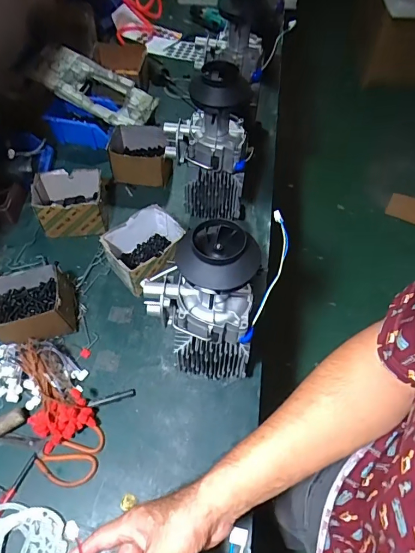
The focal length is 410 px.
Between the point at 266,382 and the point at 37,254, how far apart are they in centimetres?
106.6

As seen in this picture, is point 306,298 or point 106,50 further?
point 306,298

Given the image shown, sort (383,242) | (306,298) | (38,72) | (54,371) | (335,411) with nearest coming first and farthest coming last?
(335,411)
(54,371)
(38,72)
(306,298)
(383,242)

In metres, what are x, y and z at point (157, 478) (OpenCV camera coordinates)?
(-0.081, 0.329, 0.668)

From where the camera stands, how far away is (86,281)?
85.4 cm

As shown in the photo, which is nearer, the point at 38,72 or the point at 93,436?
the point at 93,436

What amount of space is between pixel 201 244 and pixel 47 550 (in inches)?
20.27

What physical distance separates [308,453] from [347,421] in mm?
48

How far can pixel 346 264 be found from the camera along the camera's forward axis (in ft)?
6.522

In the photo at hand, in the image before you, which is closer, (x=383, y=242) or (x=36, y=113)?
(x=36, y=113)

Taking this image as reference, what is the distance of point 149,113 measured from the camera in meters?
1.054

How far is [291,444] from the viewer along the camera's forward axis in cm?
39.3

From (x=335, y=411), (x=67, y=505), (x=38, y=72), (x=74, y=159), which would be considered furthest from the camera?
(x=74, y=159)

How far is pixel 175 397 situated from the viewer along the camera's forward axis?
74.3cm

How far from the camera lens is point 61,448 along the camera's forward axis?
67.9 centimetres

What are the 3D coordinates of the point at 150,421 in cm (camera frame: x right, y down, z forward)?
(-10.0, 25.5, 71.8)

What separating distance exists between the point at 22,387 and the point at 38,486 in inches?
6.57

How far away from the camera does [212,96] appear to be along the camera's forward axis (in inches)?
26.46

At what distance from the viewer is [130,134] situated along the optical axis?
989mm

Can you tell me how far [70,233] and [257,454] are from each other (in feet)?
2.189

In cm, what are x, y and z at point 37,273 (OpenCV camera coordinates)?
(-32.0, -0.6, 77.6)

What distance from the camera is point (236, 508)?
15.68 inches

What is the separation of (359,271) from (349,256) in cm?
9.0
